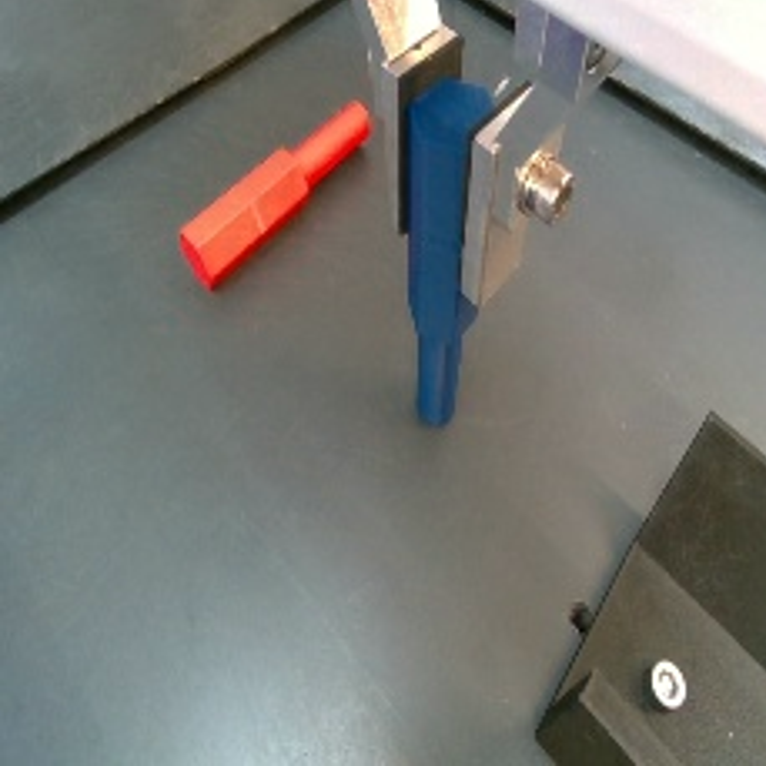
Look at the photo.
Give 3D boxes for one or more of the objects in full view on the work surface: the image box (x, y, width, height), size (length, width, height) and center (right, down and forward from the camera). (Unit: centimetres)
- red plastic peg: [181, 104, 190, 187], [10.0, 1.9, 2.0], [-4.4, -7.0, 23.8] cm

